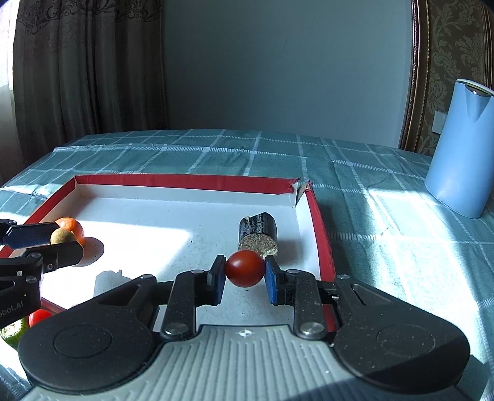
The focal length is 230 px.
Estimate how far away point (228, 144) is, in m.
0.463
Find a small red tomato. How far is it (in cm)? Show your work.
Pixel: (246, 267)
Opposite edges: (231, 282), (258, 255)
Apparent size = sqrt((258 - 231)^2 + (282 - 255)^2) = 38 px
Physical size ≈ 2.1 cm
Depth = focal length * physical size / apparent size = 230 * 2.1 / 38 = 12.7 cm
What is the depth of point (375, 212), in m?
0.265
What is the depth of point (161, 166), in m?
0.371
